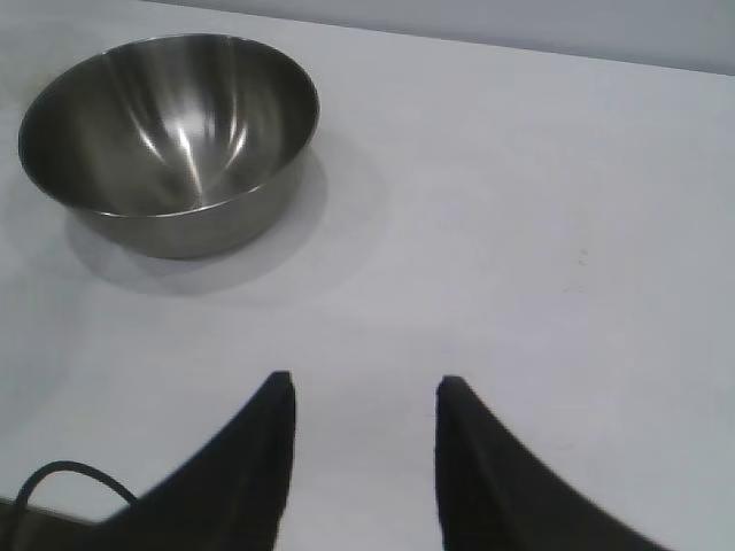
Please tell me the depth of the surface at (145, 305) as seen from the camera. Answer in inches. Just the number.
16.1
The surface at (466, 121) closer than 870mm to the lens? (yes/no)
Yes
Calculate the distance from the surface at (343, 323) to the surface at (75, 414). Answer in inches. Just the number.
6.8
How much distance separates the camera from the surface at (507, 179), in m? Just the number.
0.489
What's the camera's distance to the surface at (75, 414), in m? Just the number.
0.357
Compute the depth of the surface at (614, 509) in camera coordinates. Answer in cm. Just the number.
31.6
